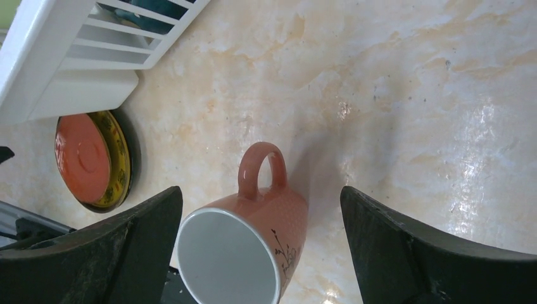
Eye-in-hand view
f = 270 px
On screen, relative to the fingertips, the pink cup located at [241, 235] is lower.
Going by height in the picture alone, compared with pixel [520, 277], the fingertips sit higher.
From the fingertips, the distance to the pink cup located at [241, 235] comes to 4.3 cm.
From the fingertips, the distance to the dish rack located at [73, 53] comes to 18.4 cm.
